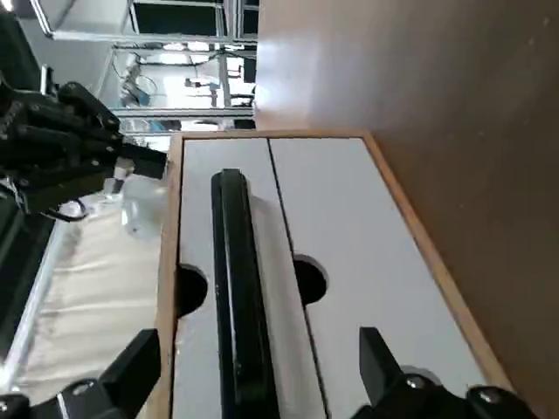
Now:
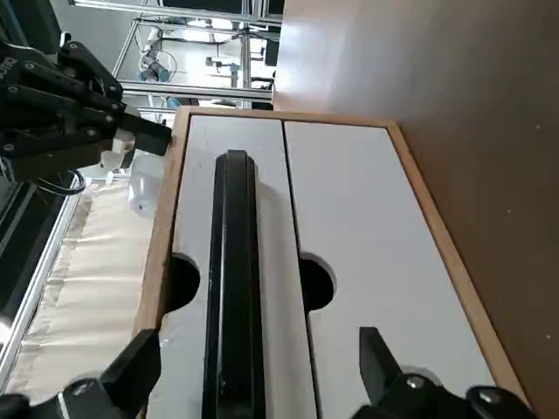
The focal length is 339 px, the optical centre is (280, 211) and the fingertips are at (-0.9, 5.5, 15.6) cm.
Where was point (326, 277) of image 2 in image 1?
[318, 275]
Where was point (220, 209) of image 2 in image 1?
[220, 223]
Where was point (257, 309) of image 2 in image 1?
[261, 307]
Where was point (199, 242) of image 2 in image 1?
[203, 253]
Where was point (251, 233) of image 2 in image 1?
[250, 242]
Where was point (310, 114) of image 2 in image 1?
[292, 130]
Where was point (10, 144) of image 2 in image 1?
[24, 179]
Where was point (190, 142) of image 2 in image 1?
[186, 165]
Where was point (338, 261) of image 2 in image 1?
[329, 260]
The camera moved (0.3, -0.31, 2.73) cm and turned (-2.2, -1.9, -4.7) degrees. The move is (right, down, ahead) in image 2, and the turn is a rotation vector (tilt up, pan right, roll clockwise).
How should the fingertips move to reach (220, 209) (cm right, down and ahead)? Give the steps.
In image 1: (220, 223)
Lens distortion: small
With the camera's turn undone = (220, 223) rotated by (2.2, 1.9, 4.7) degrees = (231, 205)
Disparity in x = 231 - 220 = 11 px
Pixels from centre = 231 - 280 = -49 px
Depth = (focal length · move right - pixels from centre · move ahead) / disparity = (339 · 0.3 - (-49) · 2.73) / 11 = (101.7 - (-133.77)) / 11 = 235.47 / 11 = 21.4 cm
Right of the camera = (x - centre x) · depth / focal length = (220 - 280) · 21.4 / 339 = -3.8 cm
Down from the camera = (y - centre y) · depth / focal length = (209 - 211) · 21.4 / 339 = -0.1 cm
From the fingertips = (right, down, depth) - fingertips = (-3.8, -0.1, 21.4) - (-0.9, 5.5, 15.6) = (-2.9, -5.6, 5.8) cm
If I closed now, would that point be between the fingertips? no
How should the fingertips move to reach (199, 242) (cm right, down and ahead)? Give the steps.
In image 1: (203, 253)
Lens distortion: small
With the camera's turn undone = (203, 253) rotated by (2.2, 1.9, 4.7) degrees = (212, 234)
Disparity in x = 212 - 199 = 13 px
Pixels from centre = 212 - 280 = -68 px
Depth = (focal length · move right - pixels from centre · move ahead) / disparity = (339 · 0.3 - (-68) · 2.73) / 13 = (101.7 - (-185.64)) / 13 = 287.34 / 13 = 22.1 cm
Right of the camera = (x - centre x) · depth / focal length = (199 - 280) · 22.1 / 339 = -5.3 cm
Down from the camera = (y - centre y) · depth / focal length = (242 - 211) · 22.1 / 339 = 2.0 cm
From the fingertips = (right, down, depth) - fingertips = (-5.3, 2.0, 22.1) - (-0.9, 5.5, 15.6) = (-4.4, -3.5, 6.5) cm
If I closed now, would that point be between the fingertips? no
